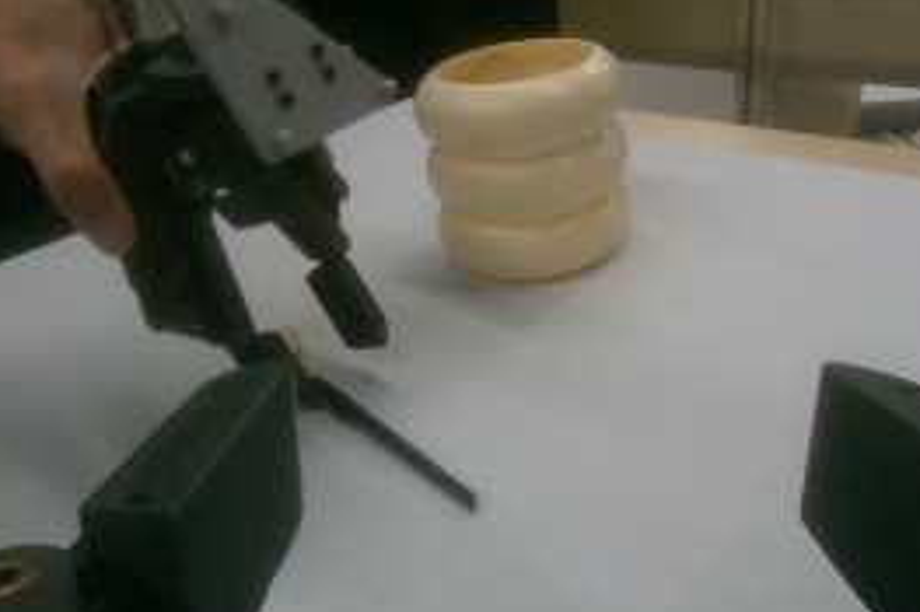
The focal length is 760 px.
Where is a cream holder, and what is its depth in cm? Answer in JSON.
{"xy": [522, 99], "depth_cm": 33.2}
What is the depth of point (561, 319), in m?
0.350
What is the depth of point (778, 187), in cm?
43.1
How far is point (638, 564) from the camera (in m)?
0.231
